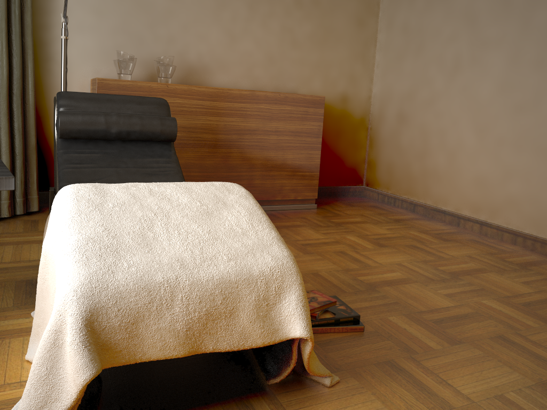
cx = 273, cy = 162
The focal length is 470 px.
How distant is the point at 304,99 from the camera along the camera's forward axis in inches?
142

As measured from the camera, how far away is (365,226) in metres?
3.31

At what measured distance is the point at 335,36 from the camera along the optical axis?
13.6ft

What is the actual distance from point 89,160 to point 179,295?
1.29m

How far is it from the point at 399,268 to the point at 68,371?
180cm

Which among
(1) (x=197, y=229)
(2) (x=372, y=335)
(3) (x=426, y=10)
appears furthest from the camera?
(3) (x=426, y=10)

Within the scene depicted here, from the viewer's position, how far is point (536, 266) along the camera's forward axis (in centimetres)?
263

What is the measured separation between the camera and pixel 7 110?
2.80 metres

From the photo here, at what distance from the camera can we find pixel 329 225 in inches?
128

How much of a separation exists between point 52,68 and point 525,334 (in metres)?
3.12

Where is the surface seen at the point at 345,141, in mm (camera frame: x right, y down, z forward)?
(666, -192, 4343)

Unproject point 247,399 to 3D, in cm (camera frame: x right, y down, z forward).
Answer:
(-7, 64, 127)

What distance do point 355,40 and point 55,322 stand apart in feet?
12.2

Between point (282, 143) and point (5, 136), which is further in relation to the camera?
point (282, 143)

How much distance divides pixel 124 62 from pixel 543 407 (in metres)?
2.81

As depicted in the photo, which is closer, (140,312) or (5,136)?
(140,312)

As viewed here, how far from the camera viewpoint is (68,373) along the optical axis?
1019 mm

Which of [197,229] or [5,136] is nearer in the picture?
[197,229]

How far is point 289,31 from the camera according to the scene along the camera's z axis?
395 centimetres

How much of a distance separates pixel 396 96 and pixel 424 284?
7.30ft

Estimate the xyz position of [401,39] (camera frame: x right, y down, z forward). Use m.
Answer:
(1.10, -1.05, 4.05)

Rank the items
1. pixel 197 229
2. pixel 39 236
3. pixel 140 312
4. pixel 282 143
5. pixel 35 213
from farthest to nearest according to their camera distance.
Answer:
pixel 282 143 > pixel 35 213 > pixel 39 236 > pixel 197 229 > pixel 140 312

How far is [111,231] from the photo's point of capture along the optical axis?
123cm
